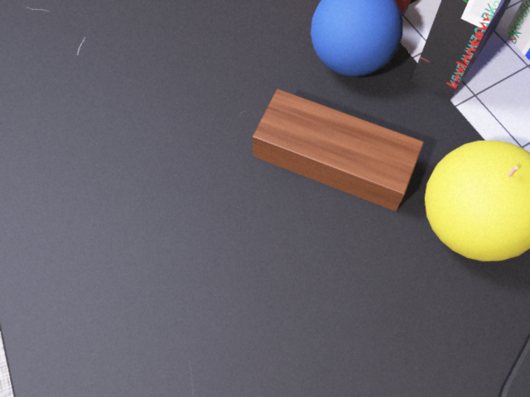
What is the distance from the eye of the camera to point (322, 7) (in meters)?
0.410

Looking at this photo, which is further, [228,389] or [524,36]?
[524,36]

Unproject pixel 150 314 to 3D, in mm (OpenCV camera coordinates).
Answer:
(-74, 75, 374)

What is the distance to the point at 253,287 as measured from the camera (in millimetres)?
381

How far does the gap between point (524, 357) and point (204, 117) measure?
269 millimetres

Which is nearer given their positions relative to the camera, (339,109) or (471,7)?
(471,7)

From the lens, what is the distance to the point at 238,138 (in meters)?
0.427

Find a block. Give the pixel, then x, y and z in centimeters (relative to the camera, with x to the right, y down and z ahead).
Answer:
(336,149), at (4.8, -3.3, 39.0)

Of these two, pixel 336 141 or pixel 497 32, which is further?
pixel 497 32

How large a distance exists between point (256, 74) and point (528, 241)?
230 mm

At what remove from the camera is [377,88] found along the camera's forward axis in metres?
0.445

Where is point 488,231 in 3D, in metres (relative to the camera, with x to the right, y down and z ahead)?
(0.129, 0.019, 0.336)

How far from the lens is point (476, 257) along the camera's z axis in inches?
14.06

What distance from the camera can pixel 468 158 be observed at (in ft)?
1.141

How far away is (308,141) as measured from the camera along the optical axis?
0.392m

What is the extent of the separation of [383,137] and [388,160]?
0.018m

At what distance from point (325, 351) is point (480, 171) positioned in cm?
14.4

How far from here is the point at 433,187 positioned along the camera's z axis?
36.0cm
